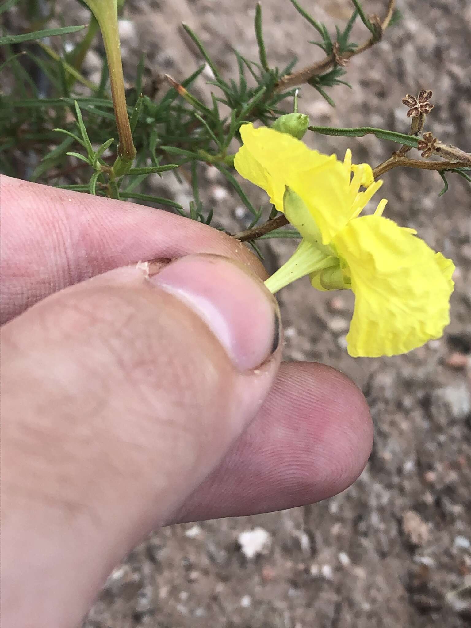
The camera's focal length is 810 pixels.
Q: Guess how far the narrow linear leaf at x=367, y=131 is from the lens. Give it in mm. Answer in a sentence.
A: The range from the camera to the narrow linear leaf at x=367, y=131 is 106mm.
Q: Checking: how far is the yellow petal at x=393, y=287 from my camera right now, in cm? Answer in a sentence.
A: Measured from the camera, the yellow petal at x=393, y=287 is 9.8cm away.
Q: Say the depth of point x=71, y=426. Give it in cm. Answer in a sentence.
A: Point x=71, y=426 is at a depth of 9.4cm.
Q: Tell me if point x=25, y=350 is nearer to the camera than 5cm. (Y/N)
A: N
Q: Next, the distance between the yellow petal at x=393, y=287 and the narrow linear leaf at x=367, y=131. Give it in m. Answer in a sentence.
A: A string stretched from the yellow petal at x=393, y=287 to the narrow linear leaf at x=367, y=131 would measure 0.022m.
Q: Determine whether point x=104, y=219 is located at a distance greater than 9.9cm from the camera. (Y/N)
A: Y
